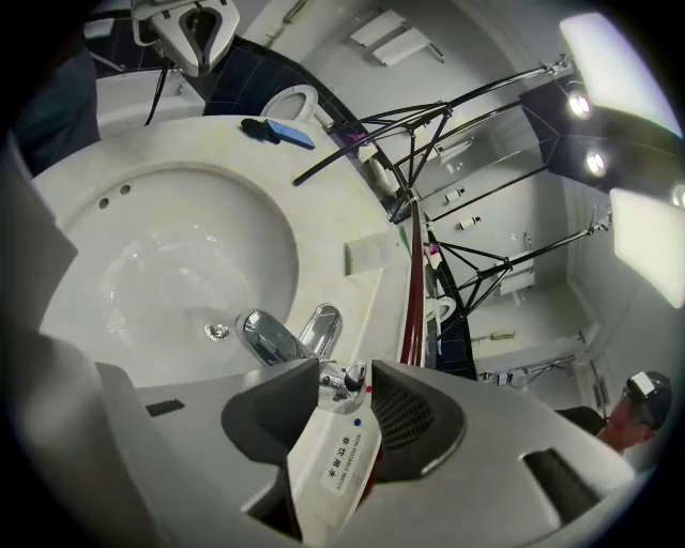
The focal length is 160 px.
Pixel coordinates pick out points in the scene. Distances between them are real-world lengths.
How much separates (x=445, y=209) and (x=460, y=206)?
12.0cm

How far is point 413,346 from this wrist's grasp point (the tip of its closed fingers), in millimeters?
186

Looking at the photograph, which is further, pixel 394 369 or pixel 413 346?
pixel 413 346

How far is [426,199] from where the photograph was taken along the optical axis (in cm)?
113.7

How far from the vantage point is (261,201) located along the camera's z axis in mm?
276

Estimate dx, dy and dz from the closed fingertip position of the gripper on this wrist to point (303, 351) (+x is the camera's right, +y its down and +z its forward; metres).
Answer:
(-0.034, 0.021, 0.045)

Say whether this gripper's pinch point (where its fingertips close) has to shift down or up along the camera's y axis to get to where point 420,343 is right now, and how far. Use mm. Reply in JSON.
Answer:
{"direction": "down", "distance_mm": 52}

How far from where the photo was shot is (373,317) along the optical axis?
360mm

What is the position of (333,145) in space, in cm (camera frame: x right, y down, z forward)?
(-4.9, -59.2, 59.7)

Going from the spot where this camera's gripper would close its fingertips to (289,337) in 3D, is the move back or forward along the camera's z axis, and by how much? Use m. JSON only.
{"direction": "forward", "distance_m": 0.034}

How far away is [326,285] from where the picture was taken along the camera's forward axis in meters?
0.314

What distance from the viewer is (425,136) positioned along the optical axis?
0.813 meters

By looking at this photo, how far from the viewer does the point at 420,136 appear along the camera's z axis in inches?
32.27

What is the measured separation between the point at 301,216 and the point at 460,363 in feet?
6.140

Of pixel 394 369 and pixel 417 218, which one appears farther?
pixel 417 218

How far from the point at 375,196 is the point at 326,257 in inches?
21.99

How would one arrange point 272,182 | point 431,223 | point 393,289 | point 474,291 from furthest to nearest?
point 431,223, point 474,291, point 393,289, point 272,182

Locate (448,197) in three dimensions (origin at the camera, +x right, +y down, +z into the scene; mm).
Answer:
(813, -629, 1051)

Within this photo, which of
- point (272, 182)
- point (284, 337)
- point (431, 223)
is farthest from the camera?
point (431, 223)

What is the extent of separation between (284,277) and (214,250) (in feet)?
0.533

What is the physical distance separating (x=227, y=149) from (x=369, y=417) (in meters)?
0.530

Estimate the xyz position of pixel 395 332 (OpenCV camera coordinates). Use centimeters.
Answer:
(9.4, 10.0, 28.3)

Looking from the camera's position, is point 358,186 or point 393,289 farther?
point 358,186

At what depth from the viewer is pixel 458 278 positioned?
139.0cm

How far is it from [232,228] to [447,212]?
137.8cm

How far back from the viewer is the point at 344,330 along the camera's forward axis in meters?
0.305

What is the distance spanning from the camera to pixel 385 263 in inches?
12.89
